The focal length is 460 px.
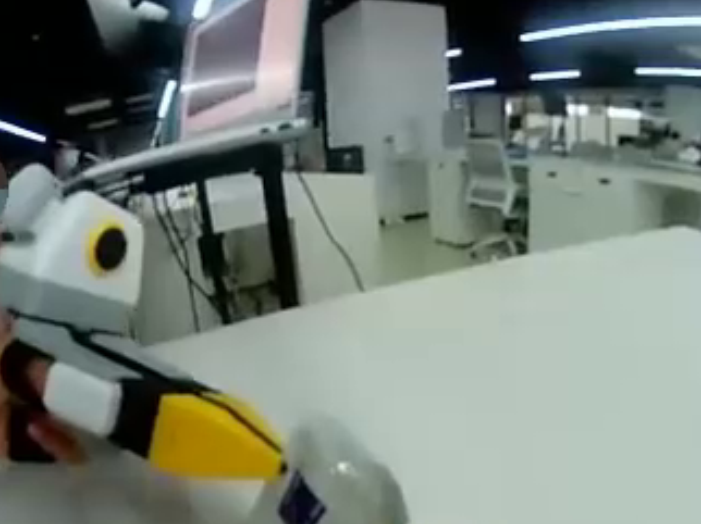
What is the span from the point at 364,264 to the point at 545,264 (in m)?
1.56

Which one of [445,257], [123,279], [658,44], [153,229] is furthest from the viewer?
[658,44]

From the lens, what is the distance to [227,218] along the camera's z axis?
1850mm

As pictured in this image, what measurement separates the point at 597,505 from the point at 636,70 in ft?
19.01

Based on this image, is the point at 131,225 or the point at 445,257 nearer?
the point at 131,225

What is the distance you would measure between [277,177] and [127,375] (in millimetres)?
570

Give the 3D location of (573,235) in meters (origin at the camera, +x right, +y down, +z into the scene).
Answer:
(1.333, -0.197, 2.545)

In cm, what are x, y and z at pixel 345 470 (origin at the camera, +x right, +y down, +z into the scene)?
(-0.3, 6.5, 13.3)

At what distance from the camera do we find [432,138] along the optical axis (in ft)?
15.30

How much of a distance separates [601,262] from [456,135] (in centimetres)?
355.0

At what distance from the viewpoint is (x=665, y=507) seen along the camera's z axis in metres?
0.15

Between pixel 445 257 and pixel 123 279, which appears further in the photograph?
pixel 445 257

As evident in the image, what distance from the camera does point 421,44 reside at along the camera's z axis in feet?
14.93

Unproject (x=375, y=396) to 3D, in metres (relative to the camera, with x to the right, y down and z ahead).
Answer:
(0.015, 0.084, 0.277)

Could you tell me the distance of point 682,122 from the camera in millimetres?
4161

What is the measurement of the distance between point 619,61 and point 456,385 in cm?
575.8

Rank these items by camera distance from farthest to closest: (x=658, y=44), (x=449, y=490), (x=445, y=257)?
(x=658, y=44) → (x=445, y=257) → (x=449, y=490)

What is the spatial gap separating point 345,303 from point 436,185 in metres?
3.54

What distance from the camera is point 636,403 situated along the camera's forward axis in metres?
0.23

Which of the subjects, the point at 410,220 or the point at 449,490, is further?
the point at 410,220

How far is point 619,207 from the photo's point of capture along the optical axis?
2.22 metres

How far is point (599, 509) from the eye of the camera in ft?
0.52

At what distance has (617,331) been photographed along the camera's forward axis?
1.083 ft
